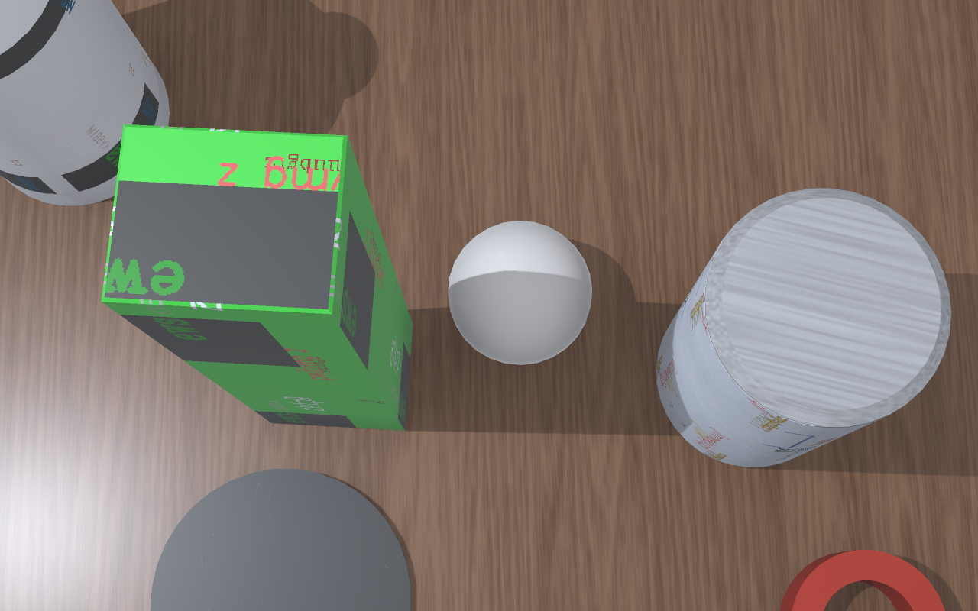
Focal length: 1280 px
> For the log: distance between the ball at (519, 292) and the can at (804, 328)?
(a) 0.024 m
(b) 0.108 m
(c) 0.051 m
b
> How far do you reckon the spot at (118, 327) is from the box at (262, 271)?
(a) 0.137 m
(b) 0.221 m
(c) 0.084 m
b
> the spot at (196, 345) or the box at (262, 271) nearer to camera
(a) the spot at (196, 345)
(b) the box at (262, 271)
b
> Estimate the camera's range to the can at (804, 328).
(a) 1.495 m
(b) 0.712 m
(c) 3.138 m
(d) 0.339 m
d
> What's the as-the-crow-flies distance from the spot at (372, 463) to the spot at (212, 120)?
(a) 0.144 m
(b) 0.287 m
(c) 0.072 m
a
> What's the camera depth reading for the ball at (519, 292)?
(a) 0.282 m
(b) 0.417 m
b
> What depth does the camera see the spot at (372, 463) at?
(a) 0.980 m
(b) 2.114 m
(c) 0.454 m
c
